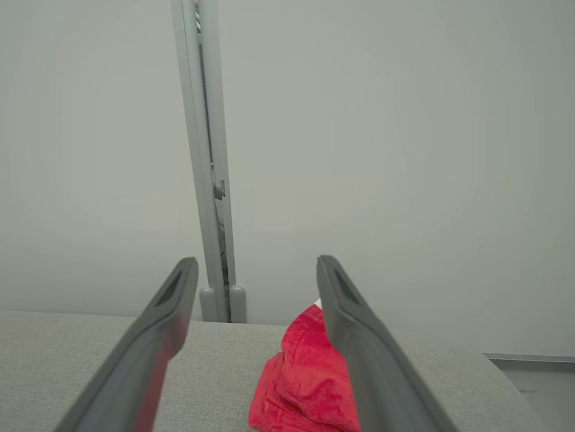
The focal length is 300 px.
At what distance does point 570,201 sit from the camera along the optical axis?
58.7 cm

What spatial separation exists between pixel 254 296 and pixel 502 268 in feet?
1.753

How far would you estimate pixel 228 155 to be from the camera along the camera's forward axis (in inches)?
22.58

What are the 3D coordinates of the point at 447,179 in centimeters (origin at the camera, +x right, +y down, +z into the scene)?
(29.5, -6.8, 58.1)

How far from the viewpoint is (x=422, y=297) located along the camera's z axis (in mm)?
699

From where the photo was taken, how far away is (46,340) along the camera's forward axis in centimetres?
34.3

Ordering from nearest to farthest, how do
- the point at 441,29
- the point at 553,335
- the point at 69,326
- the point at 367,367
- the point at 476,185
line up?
1. the point at 367,367
2. the point at 69,326
3. the point at 441,29
4. the point at 476,185
5. the point at 553,335

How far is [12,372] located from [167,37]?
532 millimetres

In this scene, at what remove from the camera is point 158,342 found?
0.069 meters

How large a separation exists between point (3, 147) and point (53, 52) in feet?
0.793

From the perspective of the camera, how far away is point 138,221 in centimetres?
62.4

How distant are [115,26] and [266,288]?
0.603 meters

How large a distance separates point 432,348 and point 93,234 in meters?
0.688

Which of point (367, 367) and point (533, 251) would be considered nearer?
point (367, 367)

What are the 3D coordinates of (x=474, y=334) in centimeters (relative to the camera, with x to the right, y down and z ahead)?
(44.1, 28.1, 74.5)

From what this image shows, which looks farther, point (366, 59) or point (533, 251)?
point (533, 251)

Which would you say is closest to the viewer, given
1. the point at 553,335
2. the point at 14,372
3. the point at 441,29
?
the point at 14,372

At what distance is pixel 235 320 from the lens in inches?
29.20

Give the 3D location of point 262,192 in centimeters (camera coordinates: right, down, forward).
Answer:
(-5.1, -4.8, 60.4)

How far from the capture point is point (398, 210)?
610 millimetres

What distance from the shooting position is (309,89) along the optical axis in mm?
523

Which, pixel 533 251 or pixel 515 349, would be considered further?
pixel 515 349

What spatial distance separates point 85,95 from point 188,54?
215 mm
